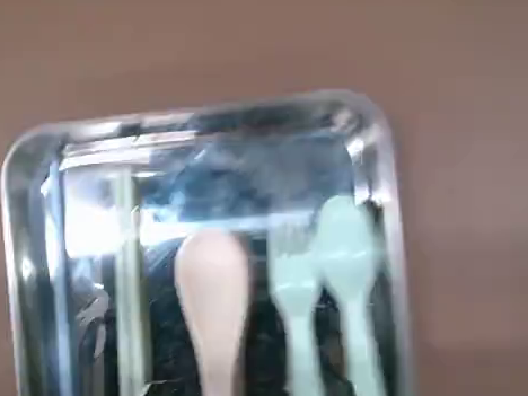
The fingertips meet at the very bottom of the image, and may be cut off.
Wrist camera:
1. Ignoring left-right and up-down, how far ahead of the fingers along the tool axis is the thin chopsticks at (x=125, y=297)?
93 millimeters or so.
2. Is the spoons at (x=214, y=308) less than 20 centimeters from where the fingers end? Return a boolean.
true
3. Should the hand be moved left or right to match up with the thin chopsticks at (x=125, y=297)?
Left!
